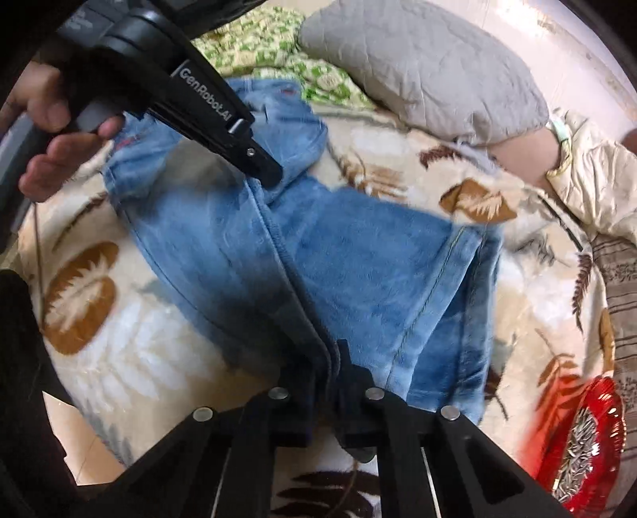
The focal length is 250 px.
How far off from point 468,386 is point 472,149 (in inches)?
17.47

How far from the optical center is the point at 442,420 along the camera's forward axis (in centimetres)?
6.1

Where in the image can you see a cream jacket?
[597,179]

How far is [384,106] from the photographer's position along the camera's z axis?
0.395 meters

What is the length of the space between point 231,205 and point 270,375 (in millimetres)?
105

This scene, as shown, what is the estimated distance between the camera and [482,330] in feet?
0.402

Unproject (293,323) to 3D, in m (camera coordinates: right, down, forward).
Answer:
(-0.014, 0.021, 0.116)

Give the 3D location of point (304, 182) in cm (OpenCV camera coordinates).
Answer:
(-1.5, -7.8, 18.4)

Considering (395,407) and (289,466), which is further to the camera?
(289,466)

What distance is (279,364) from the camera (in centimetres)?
12.8

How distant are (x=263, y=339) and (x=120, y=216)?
7.72 inches

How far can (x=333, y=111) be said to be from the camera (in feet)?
1.221

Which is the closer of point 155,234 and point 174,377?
point 174,377

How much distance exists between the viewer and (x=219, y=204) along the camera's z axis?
14.4cm

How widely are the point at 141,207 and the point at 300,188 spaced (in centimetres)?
14.7

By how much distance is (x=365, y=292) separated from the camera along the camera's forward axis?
14.6 cm

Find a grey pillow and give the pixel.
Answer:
(418, 64)

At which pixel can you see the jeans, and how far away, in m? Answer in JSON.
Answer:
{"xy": [358, 259], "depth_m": 0.150}

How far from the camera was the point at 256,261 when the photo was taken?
12.5 cm

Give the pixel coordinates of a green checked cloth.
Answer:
(270, 36)

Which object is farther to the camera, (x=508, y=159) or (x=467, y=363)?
(x=508, y=159)
